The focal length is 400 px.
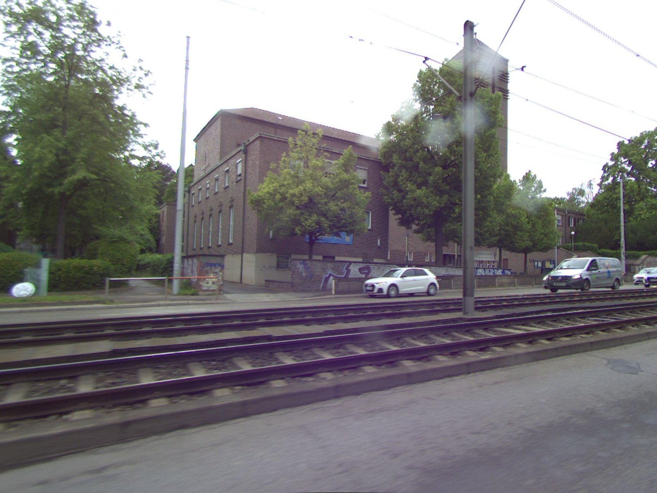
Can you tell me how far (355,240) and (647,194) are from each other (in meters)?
48.9

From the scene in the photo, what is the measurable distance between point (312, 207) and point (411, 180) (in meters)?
9.43

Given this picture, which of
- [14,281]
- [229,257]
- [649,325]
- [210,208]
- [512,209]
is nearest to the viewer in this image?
[649,325]

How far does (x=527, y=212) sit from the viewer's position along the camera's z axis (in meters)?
44.2

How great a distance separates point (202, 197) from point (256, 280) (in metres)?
15.9

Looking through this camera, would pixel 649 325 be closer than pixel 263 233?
Yes

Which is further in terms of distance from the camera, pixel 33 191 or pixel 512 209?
pixel 512 209

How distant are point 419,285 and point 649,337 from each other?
12530 millimetres

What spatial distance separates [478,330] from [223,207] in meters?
27.5

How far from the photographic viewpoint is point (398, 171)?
95.3 feet

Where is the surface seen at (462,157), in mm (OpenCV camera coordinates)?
(3494, -2238, 10480)

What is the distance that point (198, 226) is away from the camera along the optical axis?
131 feet

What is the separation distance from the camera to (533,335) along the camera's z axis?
295 inches

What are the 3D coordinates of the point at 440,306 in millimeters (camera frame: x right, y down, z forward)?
(3125, 1608, 11125)

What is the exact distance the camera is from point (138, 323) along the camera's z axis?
8.82m

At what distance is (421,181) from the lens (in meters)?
30.2

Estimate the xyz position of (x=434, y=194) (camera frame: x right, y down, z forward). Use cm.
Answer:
(728, -343, 2754)

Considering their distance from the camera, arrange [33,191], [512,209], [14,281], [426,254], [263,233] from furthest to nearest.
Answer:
1. [426,254]
2. [512,209]
3. [263,233]
4. [33,191]
5. [14,281]

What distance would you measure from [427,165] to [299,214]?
11016 mm

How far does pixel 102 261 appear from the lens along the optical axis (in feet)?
64.7

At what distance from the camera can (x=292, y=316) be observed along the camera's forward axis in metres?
8.94

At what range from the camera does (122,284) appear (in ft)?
68.0

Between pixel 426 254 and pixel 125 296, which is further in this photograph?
pixel 426 254
